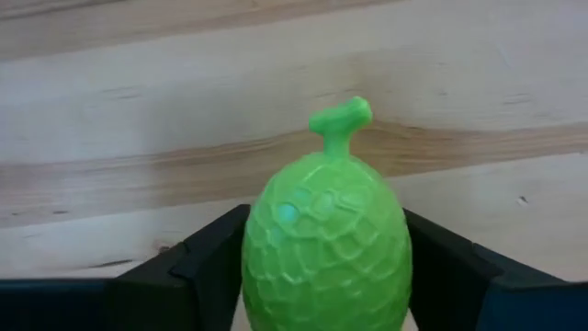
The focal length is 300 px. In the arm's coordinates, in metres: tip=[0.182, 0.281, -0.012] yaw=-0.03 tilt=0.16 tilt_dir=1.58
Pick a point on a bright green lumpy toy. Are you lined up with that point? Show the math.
Bright green lumpy toy: pixel (327, 262)
Spot straight below the gripper: (323, 220)
Gap right in the image ~ -0.003 m
Gap up in the image ~ 0.006 m, ignoring height (the point only appears below the landing spot because of the viewpoint)
Image right, in the arm's axes = (cos(yaw), sin(yaw)) = (cos(-0.03), sin(-0.03)) = (1.000, -0.030)
Image up, in the arm's axes = (-sin(yaw), cos(yaw)) = (0.030, 1.000)
Move = gap right * image right + gap up * image up = -0.003 * (1.000, -0.030) + 0.006 * (0.030, 1.000) = (-0.003, 0.006) m
Goal = tip + move = (0.182, 0.281) + (-0.003, 0.006) = (0.179, 0.287) m
Length of the move = sqrt((-0.003)**2 + 0.006**2) = 0.007 m
Lined up (within 0.02 m)? 0.007 < 0.02, so yes
